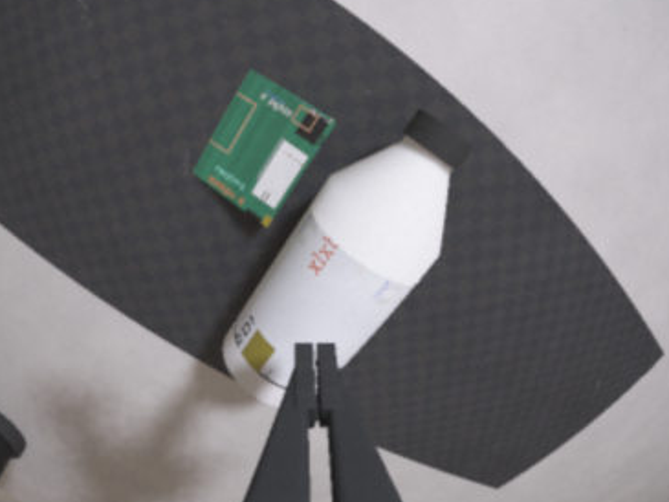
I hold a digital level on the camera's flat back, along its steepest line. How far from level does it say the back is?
About 27 degrees
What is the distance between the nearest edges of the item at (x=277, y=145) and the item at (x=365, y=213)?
About 0.013 metres
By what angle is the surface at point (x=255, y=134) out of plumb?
About 75 degrees
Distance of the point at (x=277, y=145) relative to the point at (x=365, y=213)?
About 0.064 metres
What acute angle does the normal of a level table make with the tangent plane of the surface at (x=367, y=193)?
About 38 degrees
